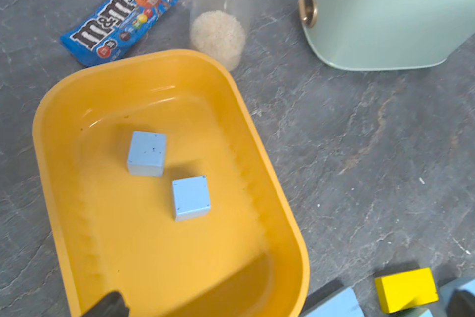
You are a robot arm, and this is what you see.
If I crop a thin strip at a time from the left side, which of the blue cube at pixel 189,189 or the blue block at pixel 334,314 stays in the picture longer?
the blue block
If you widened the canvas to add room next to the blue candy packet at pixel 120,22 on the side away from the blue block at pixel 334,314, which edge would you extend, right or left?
left
